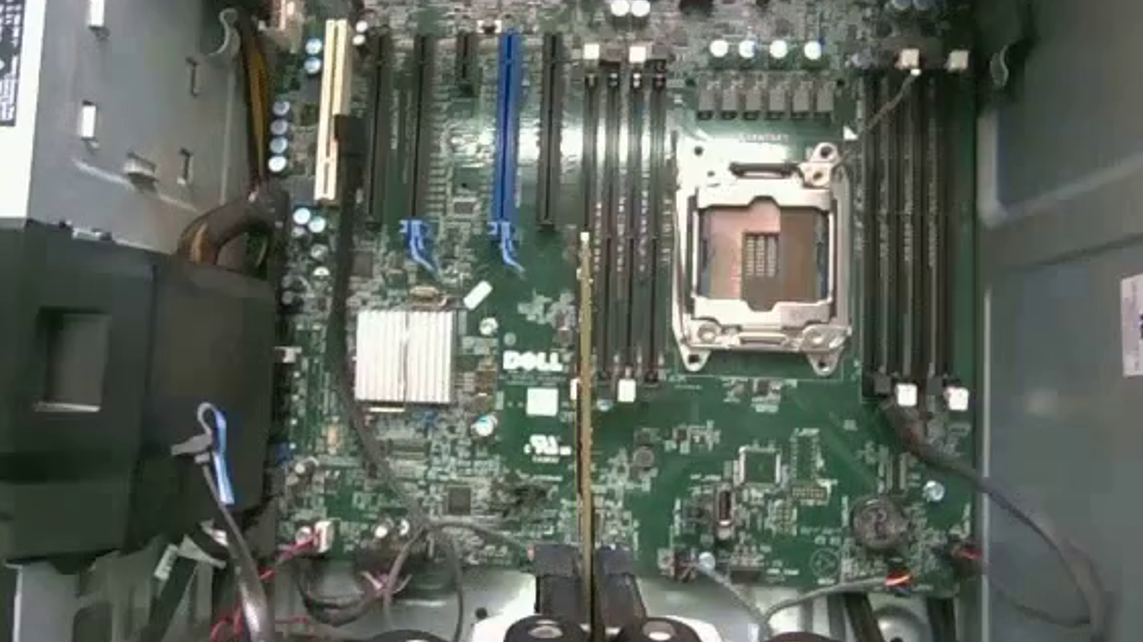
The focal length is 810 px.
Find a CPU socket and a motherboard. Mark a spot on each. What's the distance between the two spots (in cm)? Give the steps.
CPU socket: at (765, 251), depth ≈ 35.7 cm
Motherboard: at (728, 133), depth ≈ 36.4 cm
Difference in the image plane ≈ 5.6 cm
Depth difference = 36.4 − 35.7 = 0.7 cm
Straight-line distance = √(difference in the image plane² + depth difference²) = √(5.6² + 0.7²) = 5.6 cm
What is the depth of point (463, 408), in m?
0.368
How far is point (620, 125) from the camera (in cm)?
36.9
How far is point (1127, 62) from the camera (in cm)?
25.0
